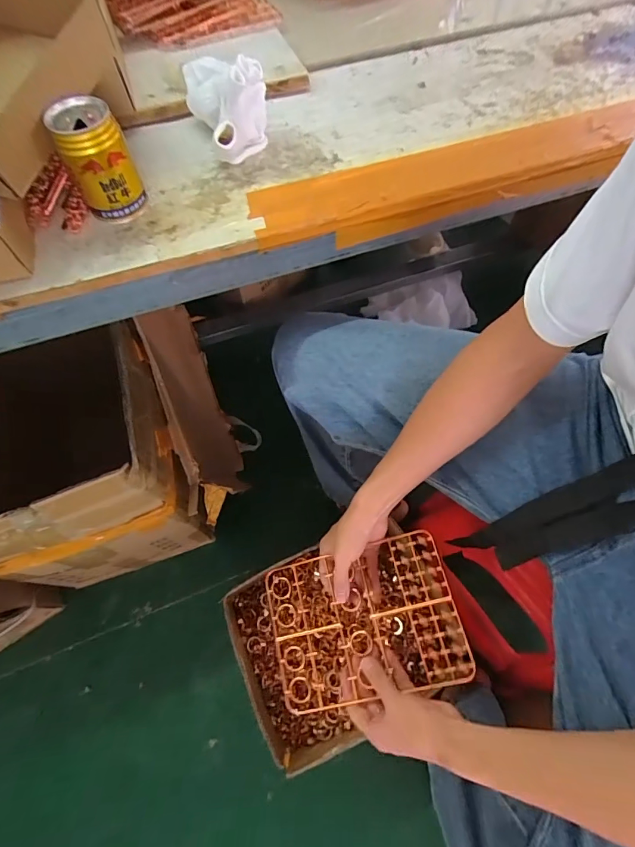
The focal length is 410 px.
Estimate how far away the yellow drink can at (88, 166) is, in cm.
41.9
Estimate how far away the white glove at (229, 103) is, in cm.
48.0
